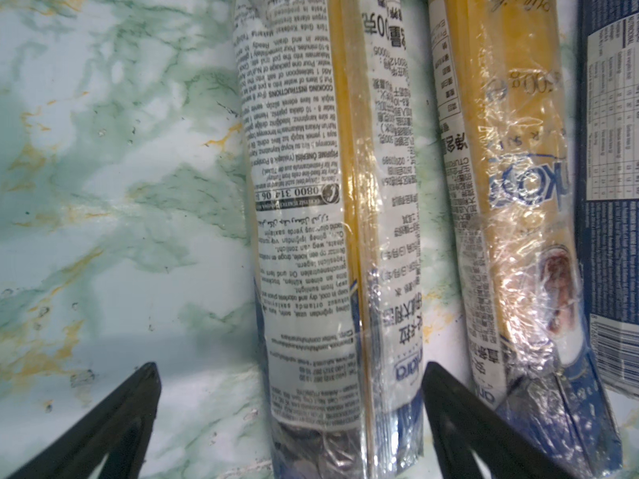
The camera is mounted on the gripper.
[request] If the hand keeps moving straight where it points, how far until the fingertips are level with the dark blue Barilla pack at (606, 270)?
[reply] 7.3 cm
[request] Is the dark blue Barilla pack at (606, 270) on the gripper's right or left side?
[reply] Right
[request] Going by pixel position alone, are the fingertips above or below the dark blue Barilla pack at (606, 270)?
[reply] Below
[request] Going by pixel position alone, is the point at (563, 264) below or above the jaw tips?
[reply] Above
